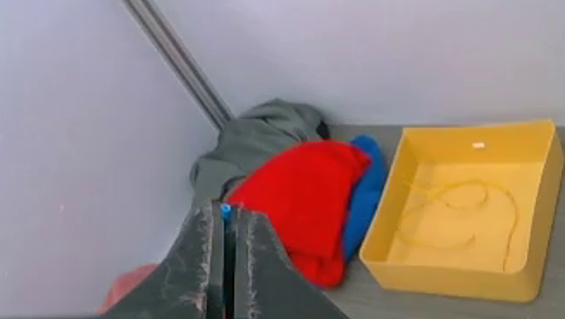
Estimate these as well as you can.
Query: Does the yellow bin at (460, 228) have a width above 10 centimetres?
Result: Yes.
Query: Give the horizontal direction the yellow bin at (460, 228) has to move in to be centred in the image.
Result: Left.
